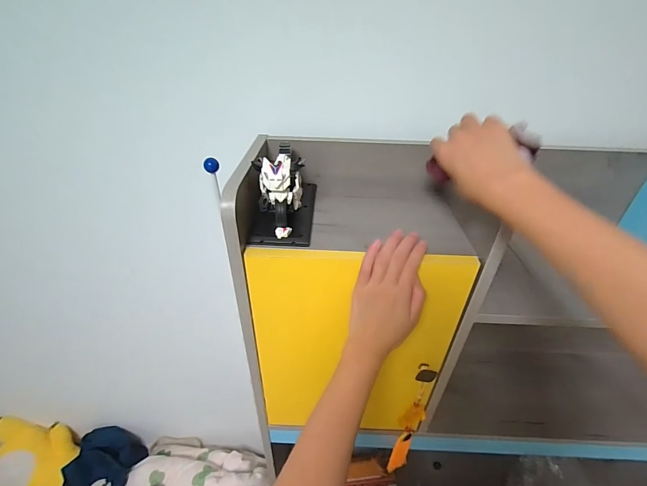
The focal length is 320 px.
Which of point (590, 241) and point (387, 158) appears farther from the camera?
point (387, 158)

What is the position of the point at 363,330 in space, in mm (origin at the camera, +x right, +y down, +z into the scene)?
(46, 102, 379)

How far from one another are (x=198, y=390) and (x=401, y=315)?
2011mm

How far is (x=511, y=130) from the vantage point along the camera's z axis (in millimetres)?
333

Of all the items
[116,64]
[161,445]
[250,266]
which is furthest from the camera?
[161,445]

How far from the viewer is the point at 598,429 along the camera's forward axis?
0.604 meters

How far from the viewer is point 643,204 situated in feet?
1.726

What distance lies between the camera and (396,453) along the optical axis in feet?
2.068

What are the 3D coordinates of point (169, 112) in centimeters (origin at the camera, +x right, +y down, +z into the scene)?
(-32.8, -27.8, 68.8)

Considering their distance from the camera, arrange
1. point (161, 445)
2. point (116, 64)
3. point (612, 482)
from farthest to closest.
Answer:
1. point (161, 445)
2. point (612, 482)
3. point (116, 64)

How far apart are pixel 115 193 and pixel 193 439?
111.2cm

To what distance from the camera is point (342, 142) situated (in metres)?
0.521

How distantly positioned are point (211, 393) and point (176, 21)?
6.469 feet

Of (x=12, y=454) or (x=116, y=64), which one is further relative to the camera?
(x=12, y=454)

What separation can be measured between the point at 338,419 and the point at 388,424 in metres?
0.322

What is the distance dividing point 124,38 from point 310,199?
0.408 metres

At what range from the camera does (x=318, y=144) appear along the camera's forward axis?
1.709 feet

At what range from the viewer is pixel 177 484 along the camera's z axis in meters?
0.983

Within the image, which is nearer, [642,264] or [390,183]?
[642,264]

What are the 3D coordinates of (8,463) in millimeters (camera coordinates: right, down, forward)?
(-1001, 701, 1028)

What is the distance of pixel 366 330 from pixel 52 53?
1.795ft

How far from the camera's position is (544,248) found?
0.251 m

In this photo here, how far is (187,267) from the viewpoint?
2.001 m
